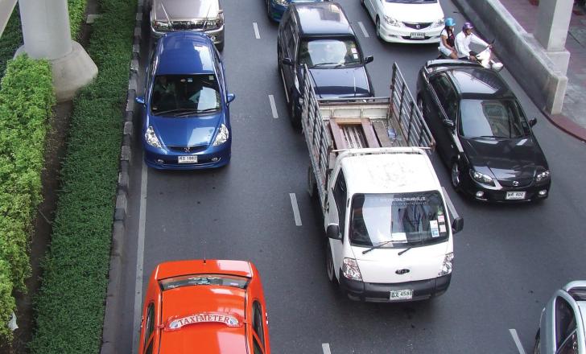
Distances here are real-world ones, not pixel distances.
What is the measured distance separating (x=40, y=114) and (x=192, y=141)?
2.73m

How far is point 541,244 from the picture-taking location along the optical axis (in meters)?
13.0

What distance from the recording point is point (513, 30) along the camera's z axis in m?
18.5

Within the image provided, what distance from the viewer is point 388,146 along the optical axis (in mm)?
12789

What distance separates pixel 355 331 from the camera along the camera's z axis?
11039mm

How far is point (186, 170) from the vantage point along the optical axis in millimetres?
14344

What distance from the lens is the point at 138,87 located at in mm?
17062

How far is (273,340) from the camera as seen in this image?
10852mm

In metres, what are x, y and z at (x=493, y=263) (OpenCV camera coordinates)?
(3.34, 1.44, 12.48)

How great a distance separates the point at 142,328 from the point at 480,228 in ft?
21.5

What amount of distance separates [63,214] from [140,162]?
280cm

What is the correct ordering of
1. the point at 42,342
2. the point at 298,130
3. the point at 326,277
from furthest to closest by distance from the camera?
the point at 298,130 > the point at 326,277 > the point at 42,342

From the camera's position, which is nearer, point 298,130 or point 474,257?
point 474,257

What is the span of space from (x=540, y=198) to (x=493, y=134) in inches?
58.2

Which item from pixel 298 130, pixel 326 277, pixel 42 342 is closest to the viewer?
pixel 42 342

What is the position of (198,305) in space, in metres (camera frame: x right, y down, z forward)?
(-1.16, 1.57, 9.17)

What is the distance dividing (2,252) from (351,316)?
5063 mm

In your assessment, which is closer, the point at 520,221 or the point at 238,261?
the point at 238,261

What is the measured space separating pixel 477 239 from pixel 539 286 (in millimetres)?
1412

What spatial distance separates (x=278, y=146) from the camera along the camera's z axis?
15.4 m

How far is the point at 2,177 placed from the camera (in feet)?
37.1

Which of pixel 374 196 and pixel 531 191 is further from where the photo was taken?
pixel 531 191

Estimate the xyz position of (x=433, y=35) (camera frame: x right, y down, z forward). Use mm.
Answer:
(3567, -3587, 19000)
